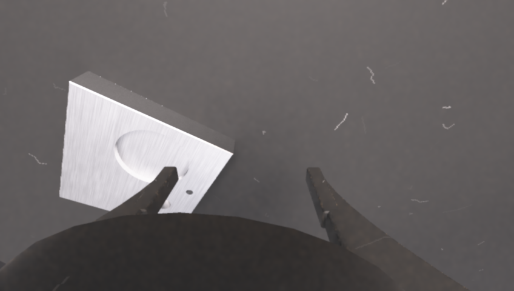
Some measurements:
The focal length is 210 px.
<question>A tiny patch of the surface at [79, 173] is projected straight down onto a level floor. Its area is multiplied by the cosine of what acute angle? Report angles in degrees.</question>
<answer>0</answer>
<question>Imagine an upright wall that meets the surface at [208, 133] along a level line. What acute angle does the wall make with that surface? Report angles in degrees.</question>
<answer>0</answer>
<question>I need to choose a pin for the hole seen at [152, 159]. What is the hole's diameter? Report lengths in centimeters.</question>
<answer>5</answer>
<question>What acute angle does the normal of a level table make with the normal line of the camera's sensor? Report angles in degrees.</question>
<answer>37</answer>
